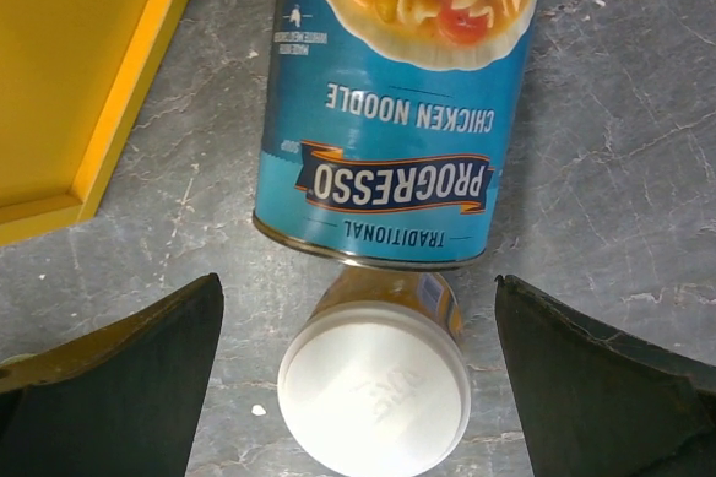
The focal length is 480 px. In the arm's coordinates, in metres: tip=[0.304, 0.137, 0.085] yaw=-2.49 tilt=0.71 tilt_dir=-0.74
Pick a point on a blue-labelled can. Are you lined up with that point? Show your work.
Blue-labelled can: pixel (400, 49)
Going straight down, the gripper lands at: (369, 269)
Error right in the image ~ 0.014 m
Error up in the image ~ 0.069 m
Image right, in the arm's axes = (cos(yaw), sin(yaw)) = (cos(-2.49), sin(-2.49)) = (-0.795, -0.606)
Image up, in the arm's axes = (-sin(yaw), cos(yaw)) = (0.606, -0.795)
Move = error right * image right + error up * image up = 0.014 * (-0.795, -0.606) + 0.069 * (0.606, -0.795) = (0.031, -0.063) m
Target = tip + move = (0.304, 0.137) + (0.031, -0.063) = (0.335, 0.074) m
Length of the move = sqrt(0.031**2 + (-0.063)**2) = 0.070 m
Lined up (within 0.02 m)? 0.070 >= 0.02, so no
